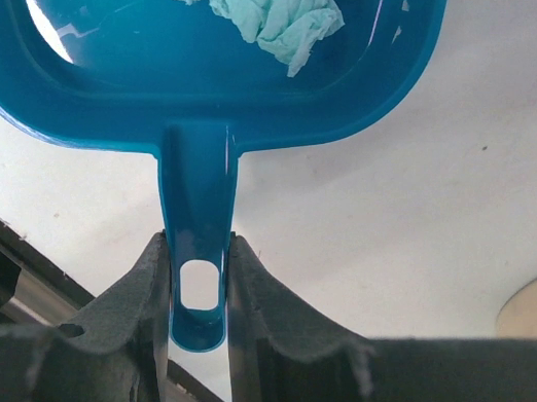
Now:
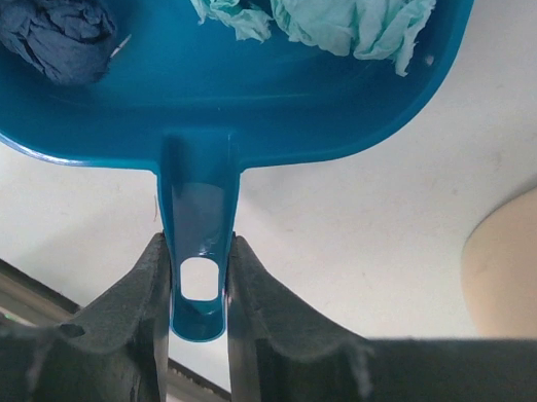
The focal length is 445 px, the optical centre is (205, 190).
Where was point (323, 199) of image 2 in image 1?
[399, 263]
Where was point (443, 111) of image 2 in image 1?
[514, 199]
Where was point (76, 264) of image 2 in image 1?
hidden
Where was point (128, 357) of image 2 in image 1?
on the gripper
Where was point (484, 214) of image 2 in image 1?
[522, 283]
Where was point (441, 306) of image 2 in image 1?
hidden
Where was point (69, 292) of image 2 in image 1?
hidden
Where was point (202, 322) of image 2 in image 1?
moved
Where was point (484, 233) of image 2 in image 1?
[523, 300]
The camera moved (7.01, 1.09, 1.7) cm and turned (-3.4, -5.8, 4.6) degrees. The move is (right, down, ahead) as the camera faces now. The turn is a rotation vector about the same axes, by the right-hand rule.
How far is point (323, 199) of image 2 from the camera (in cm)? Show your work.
Same point in image 1: (399, 263)
Lens distortion: small
Corrected for the turn = (399, 263) rotated by (3.4, 5.8, -4.6) degrees = (458, 221)
Shift in x = 458 - 323 = 135 px
Pixels from centre = 458 - 205 = 253 px
Depth = (focal length * move right - pixels from centre * move ahead) / shift = (445 * 7.01 - 253 * 1.7) / 135 = (3119.45 - 430.1) / 135 = 2689.35 / 135 = 19.9 cm
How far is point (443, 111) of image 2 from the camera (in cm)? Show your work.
Same point in image 1: (514, 199)
Lens distortion: small
Corrected for the turn = (514, 199) rotated by (3.4, 5.8, -4.6) degrees = (585, 143)
Shift in x = 585 - 443 = 142 px
Pixels from centre = 585 - 205 = 380 px
Depth = (focal length * move right - pixels from centre * move ahead) / shift = (445 * 7.01 - 380 * 1.7) / 142 = (3119.45 - 646) / 142 = 2473.45 / 142 = 17.4 cm
